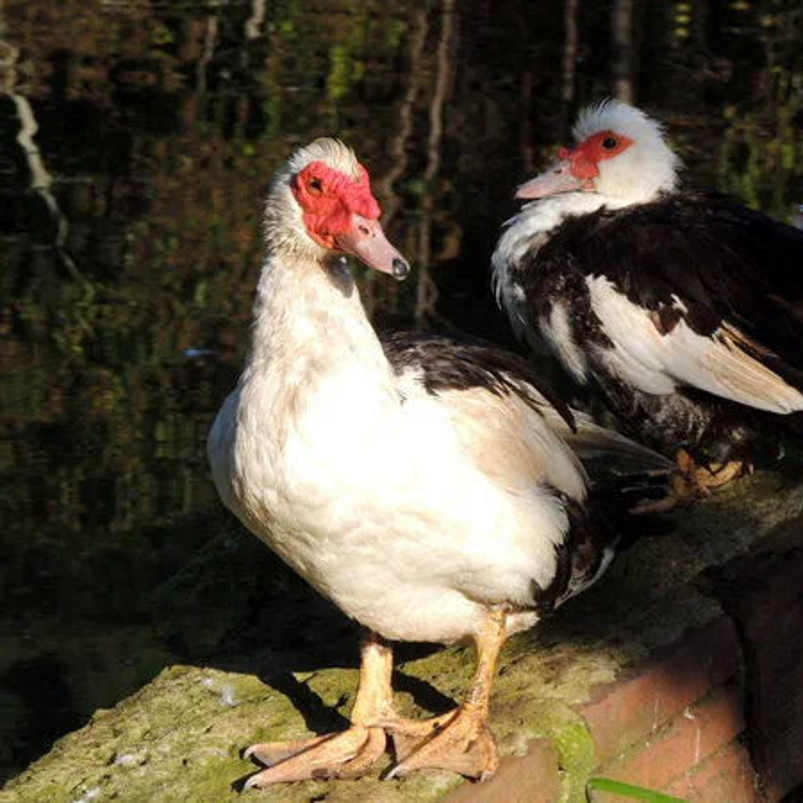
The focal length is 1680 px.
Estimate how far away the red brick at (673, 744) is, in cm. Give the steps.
Edge pixels: (618, 780), (739, 691)
True size ≈ 32.4 cm
Apparent size = √((739 − 618)² + (780 − 691)²) = 150 px
Depth = focal length × true size ÷ apparent size = 1680 × 32.4 ÷ 150 = 362.9 cm
